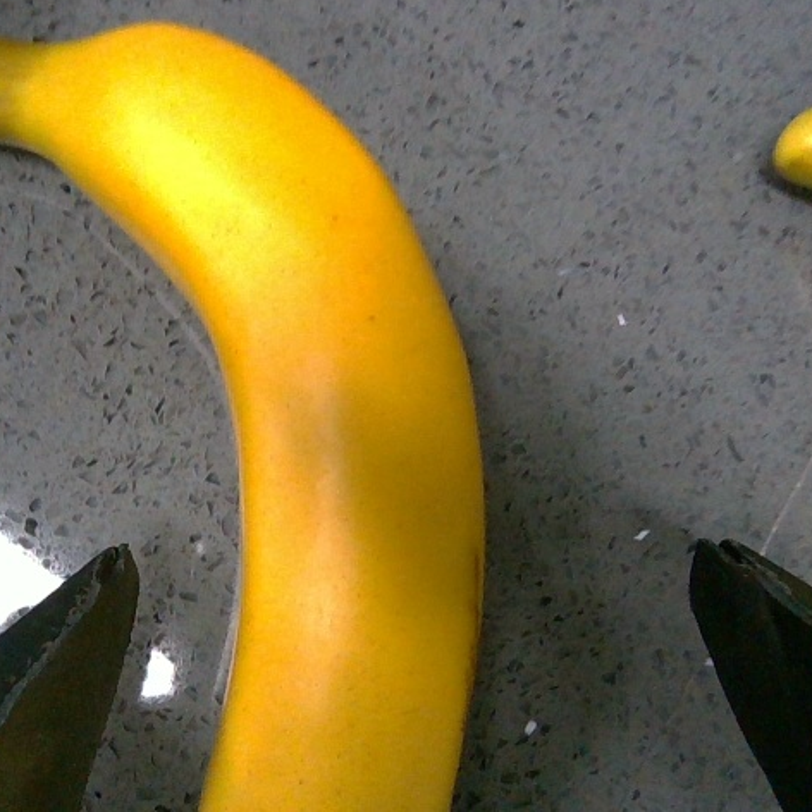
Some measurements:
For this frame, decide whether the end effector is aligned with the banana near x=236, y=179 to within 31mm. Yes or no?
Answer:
no
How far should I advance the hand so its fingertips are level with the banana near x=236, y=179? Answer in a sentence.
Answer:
In the gripper's forward direction, the gap from the tips to the banana near x=236, y=179 measures 1.0in.
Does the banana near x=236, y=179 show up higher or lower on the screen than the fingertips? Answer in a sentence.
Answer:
The banana near x=236, y=179 is higher in the image.
